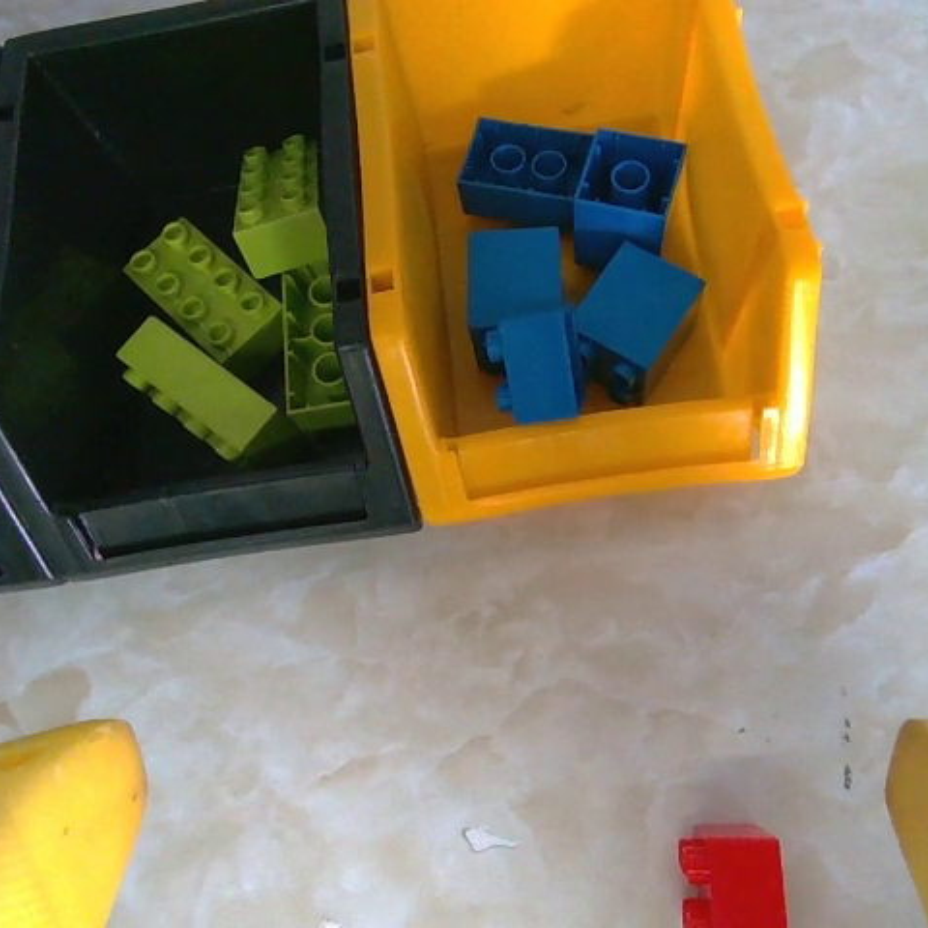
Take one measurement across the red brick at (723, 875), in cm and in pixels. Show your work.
True size ≈ 2.6 cm
Edge pixels: (683, 875), (783, 875)
Size in pixels = 783 - 683 = 100 px
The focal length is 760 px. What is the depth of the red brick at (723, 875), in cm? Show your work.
Distance = focal length × true size / size in pixels = 760 × 2.6 / 100 = 19.8 cm
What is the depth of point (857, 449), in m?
0.264
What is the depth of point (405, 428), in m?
0.221
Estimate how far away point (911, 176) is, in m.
0.296
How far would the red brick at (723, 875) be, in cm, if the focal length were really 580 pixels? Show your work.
Distance = focal length × true size / size in pixels = 580 × 2.6 / 100 = 15.1 cm
